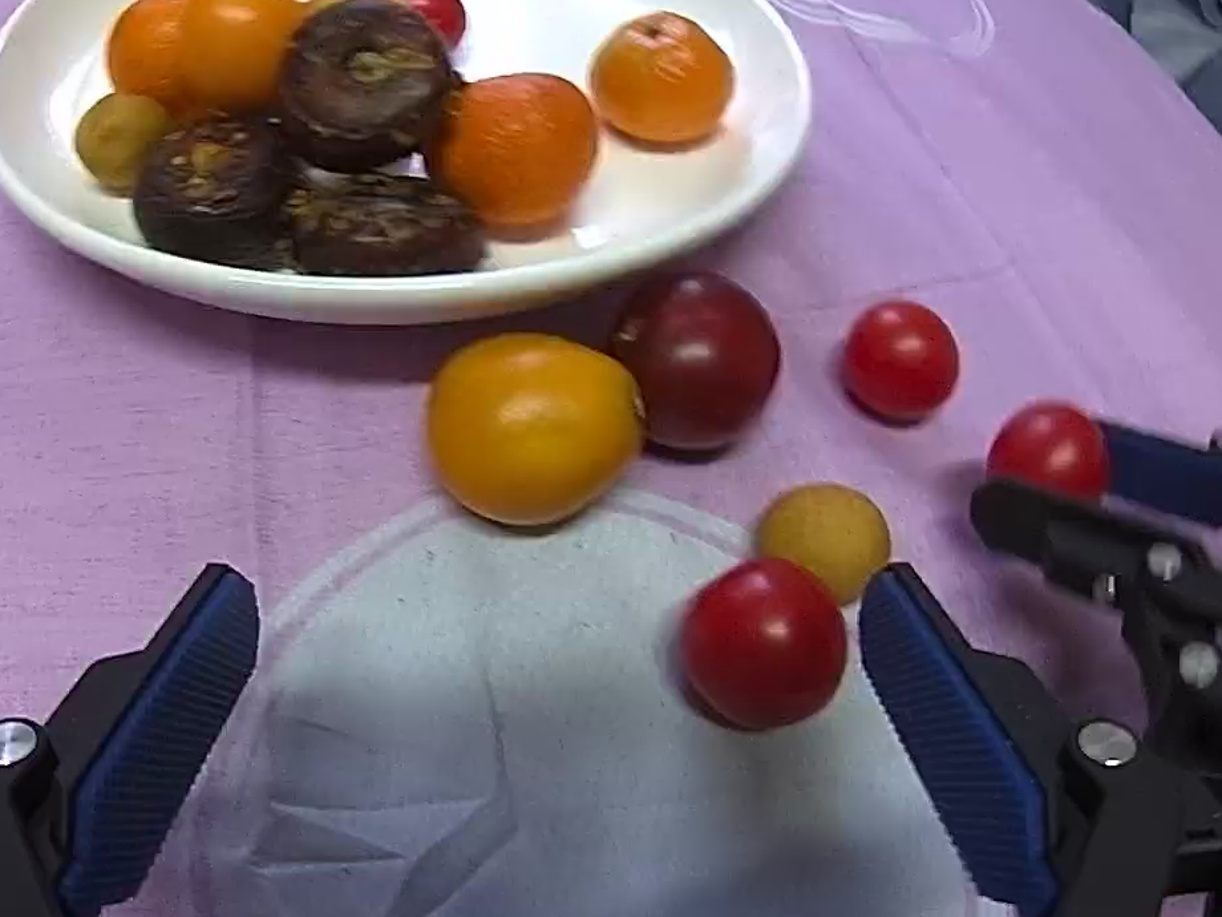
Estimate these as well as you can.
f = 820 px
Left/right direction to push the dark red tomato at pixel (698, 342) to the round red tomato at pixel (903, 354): right.
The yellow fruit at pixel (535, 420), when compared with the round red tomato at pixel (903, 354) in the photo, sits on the left.
